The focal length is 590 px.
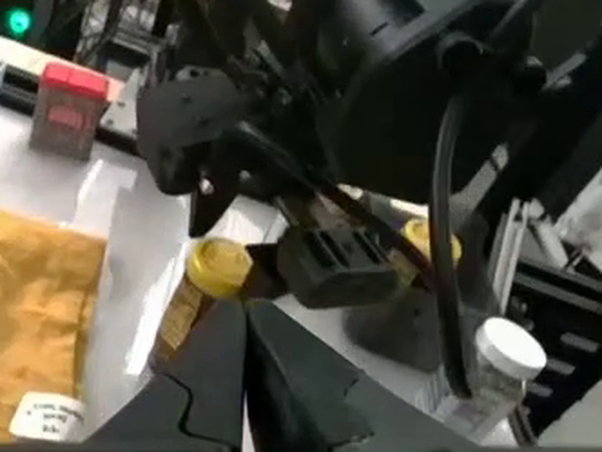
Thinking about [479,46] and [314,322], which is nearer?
[479,46]

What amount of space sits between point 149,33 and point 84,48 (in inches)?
18.79

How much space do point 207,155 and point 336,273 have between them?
76mm

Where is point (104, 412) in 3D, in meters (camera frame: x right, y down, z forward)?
(-0.128, 0.122, 0.366)

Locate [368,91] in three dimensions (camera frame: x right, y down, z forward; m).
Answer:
(0.020, -0.043, 0.193)

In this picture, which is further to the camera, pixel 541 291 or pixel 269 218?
pixel 541 291

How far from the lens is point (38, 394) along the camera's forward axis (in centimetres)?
34.6

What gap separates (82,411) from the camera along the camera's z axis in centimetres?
34.8

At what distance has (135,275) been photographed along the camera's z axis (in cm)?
48.5

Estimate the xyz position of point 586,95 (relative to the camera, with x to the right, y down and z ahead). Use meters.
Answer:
(0.265, -0.124, 0.611)

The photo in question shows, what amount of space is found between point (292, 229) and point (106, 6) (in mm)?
2592

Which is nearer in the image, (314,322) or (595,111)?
(314,322)

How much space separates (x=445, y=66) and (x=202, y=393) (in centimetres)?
15.3

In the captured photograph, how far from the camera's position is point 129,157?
2.057 feet

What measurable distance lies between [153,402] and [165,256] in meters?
0.468

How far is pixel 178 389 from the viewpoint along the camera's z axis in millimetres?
68

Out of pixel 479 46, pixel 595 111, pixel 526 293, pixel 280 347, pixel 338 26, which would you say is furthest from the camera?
pixel 526 293

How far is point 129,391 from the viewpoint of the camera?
0.389 meters

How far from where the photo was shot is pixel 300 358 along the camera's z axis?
0.263 feet

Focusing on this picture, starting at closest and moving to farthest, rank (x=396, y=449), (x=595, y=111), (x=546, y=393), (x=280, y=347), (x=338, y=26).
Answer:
(x=396, y=449)
(x=280, y=347)
(x=338, y=26)
(x=595, y=111)
(x=546, y=393)

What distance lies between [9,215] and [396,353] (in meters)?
0.348

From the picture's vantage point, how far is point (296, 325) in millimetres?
93

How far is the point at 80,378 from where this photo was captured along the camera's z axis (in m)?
0.377
